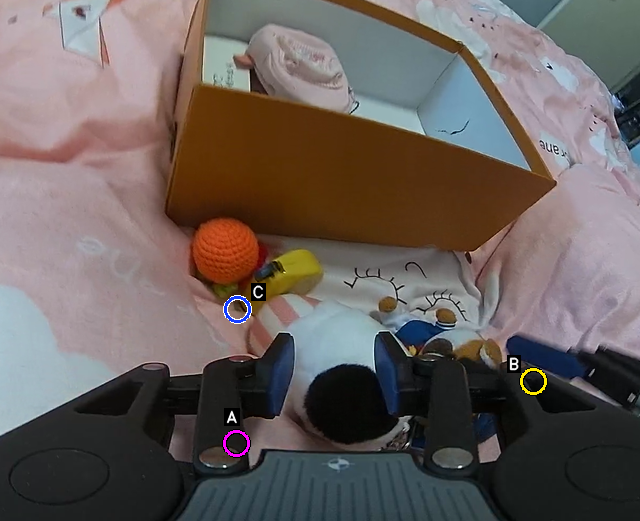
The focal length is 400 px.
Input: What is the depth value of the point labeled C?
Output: 22.8 cm.
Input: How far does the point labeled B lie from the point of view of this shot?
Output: It's roughly 8.2 cm from the lens.
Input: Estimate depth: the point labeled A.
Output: Somewhere near 6.7 cm.
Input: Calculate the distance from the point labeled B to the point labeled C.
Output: 17.7 cm or so.
